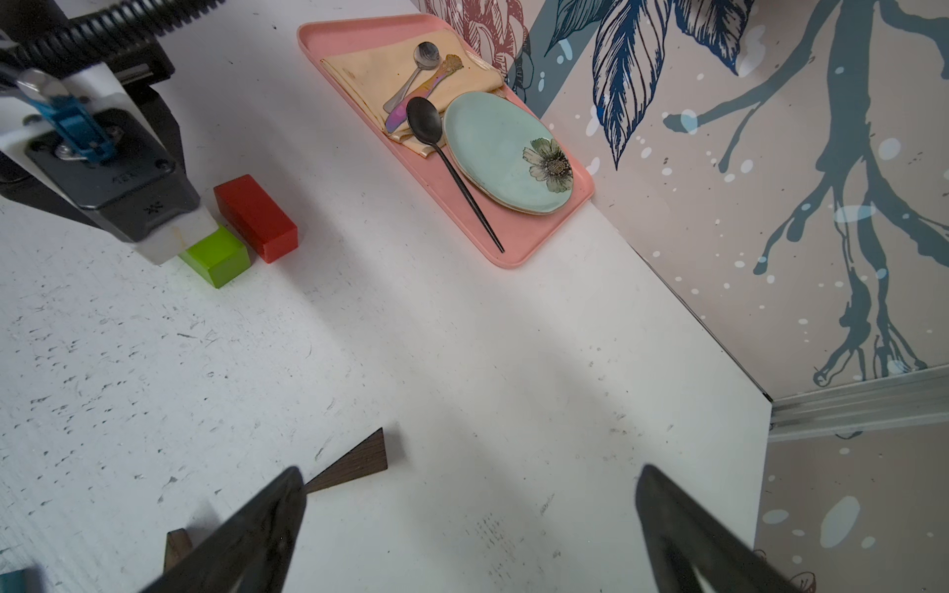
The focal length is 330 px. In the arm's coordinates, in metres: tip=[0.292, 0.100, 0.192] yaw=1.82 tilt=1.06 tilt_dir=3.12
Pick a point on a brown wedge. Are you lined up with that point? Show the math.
Brown wedge: pixel (359, 460)
Spot straight below the gripper: (363, 494)
Gap right in the image ≈ -0.011 m
Gap up in the image ≈ 0.018 m
Image right, in the arm's axes = (cos(yaw), sin(yaw)) = (cos(1.82), sin(1.82)) = (-0.247, 0.969)
Image up, in the arm's axes = (-sin(yaw), cos(yaw)) = (-0.969, -0.247)
Move = gap right × image right + gap up × image up = -0.011 × (-0.247, 0.969) + 0.018 × (-0.969, -0.247) = (-0.015, -0.015) m
New position = tip + move = (0.292, 0.100) + (-0.015, -0.015) = (0.277, 0.085) m
Length of the move = √((-0.015)² + (-0.015)²) = 0.021 m
Lined up (within 0.02 m)? 0.021 ≥ 0.02, so no
